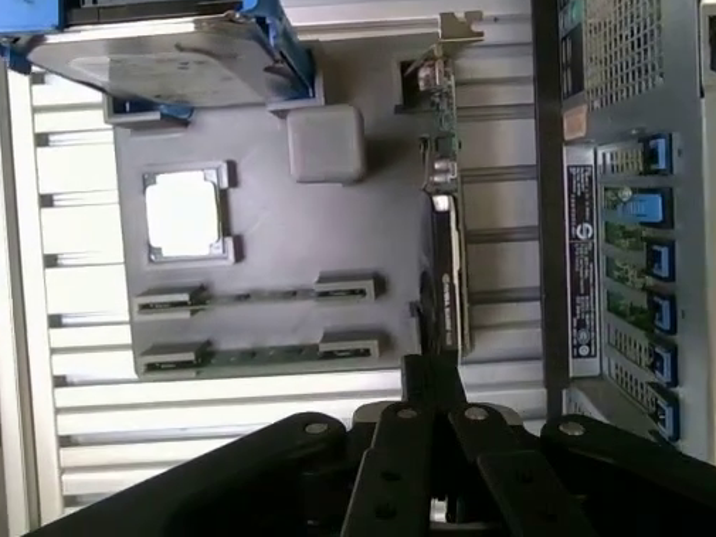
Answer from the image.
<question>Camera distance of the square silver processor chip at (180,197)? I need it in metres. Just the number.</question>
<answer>0.339</answer>
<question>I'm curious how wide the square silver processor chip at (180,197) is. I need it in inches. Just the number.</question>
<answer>1.8</answer>
